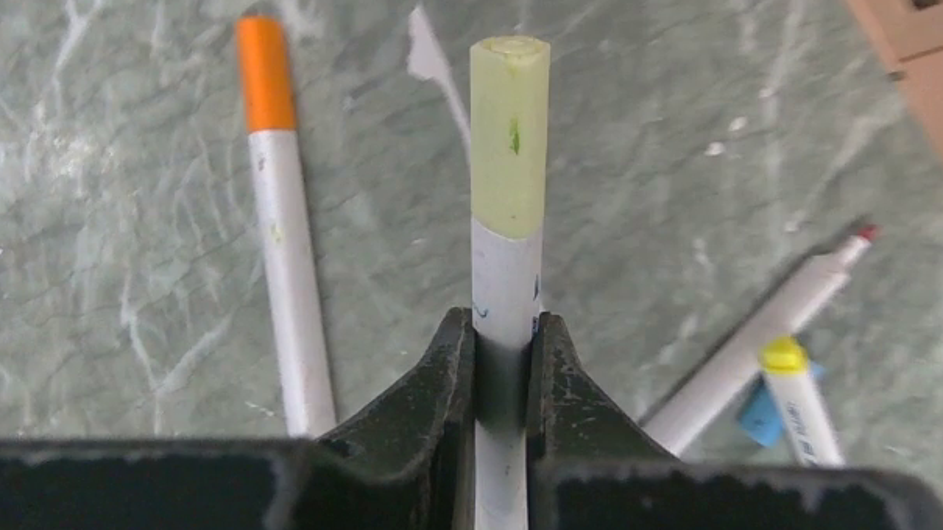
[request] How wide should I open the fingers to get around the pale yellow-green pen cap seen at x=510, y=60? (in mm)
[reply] That'd be about 11 mm.
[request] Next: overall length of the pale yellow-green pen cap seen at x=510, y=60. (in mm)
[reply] That's around 31 mm.
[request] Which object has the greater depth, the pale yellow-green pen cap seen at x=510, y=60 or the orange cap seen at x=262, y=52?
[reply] the orange cap
